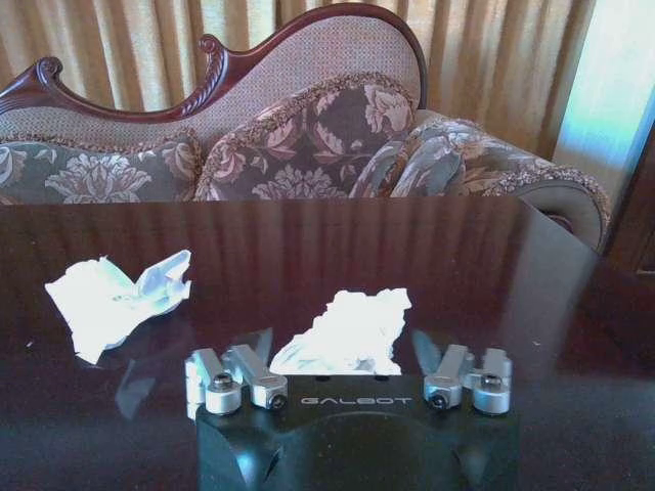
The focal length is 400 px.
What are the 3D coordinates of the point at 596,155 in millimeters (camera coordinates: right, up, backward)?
(1123, 377, -1634)

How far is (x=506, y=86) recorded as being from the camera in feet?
7.055

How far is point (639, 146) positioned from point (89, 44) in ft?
7.590

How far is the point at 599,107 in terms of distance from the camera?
5.288 ft

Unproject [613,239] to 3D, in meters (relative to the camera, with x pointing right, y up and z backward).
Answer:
(1.123, 0.029, -1.536)

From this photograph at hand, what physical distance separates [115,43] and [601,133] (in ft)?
7.063

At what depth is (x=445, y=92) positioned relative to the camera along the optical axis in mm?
2132

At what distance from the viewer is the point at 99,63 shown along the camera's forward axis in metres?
1.868

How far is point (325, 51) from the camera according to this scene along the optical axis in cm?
142.3

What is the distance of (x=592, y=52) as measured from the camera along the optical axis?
1.648 m

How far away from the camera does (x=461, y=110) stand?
7.125 ft

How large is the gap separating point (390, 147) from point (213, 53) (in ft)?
2.534

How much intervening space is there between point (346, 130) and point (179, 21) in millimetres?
1106

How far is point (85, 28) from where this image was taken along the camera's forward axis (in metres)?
1.795

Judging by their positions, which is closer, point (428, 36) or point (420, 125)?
point (420, 125)

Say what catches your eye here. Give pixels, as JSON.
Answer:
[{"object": "crumpled white paper wad", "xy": [343, 331]}]

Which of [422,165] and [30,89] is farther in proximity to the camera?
[30,89]
